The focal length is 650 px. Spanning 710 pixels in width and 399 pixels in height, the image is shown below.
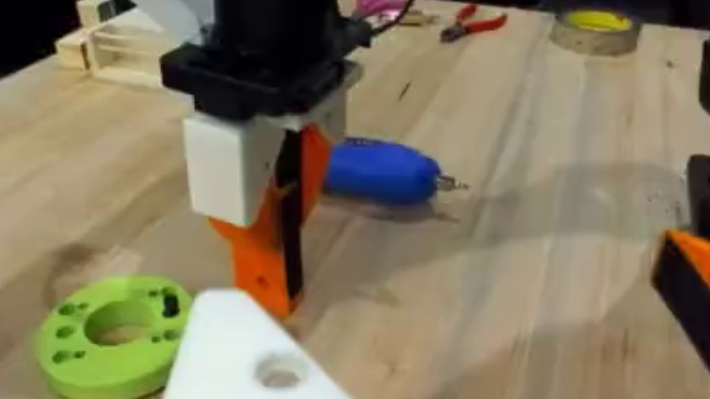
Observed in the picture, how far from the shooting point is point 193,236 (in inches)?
18.65

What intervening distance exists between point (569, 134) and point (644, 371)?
11.54 inches

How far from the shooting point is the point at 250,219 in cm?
33.0

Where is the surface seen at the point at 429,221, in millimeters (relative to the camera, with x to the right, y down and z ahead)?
(56, 17, 491)

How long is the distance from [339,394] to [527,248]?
0.354 metres

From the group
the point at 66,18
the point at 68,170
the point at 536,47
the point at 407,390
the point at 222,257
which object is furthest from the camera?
the point at 66,18

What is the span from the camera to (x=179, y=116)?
0.640 metres

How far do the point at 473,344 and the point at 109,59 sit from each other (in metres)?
0.535

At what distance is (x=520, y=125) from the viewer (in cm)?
62.6

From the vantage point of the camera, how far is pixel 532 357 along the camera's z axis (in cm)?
37.7

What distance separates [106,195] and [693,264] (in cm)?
44.7

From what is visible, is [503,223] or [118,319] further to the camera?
[503,223]

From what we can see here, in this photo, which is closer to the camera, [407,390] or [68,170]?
[407,390]

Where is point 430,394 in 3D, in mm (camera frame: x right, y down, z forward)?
(42, 107, 355)

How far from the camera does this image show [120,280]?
0.402 metres

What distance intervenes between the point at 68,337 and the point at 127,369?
0.052 meters

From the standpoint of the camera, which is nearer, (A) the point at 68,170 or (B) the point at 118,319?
(B) the point at 118,319

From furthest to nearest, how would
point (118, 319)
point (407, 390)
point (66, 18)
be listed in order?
point (66, 18) > point (118, 319) > point (407, 390)

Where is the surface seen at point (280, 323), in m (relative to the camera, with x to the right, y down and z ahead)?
(-0.045, 0.076, 0.399)

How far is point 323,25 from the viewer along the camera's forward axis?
0.307m

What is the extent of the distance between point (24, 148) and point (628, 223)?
1.690ft

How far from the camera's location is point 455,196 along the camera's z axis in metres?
0.523

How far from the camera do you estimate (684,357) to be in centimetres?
37.8
